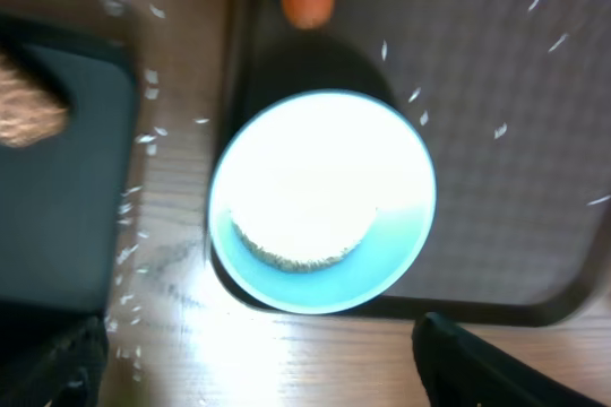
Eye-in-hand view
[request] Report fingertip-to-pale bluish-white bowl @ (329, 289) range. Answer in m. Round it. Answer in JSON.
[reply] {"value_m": 0.13}
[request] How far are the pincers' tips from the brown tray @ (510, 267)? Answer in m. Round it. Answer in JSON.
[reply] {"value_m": 0.26}
